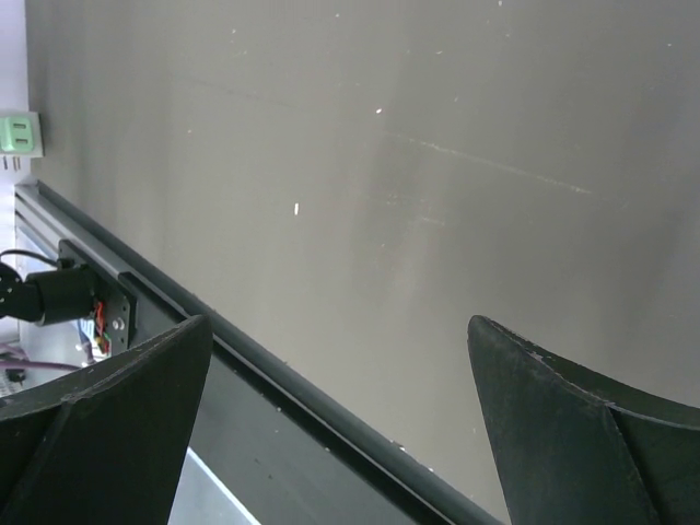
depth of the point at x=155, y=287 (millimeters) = 454
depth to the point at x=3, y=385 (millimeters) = 767
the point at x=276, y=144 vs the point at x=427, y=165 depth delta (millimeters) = 70
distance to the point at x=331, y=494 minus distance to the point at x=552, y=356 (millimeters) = 205
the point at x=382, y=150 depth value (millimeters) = 250
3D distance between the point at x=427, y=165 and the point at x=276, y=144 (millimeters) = 122
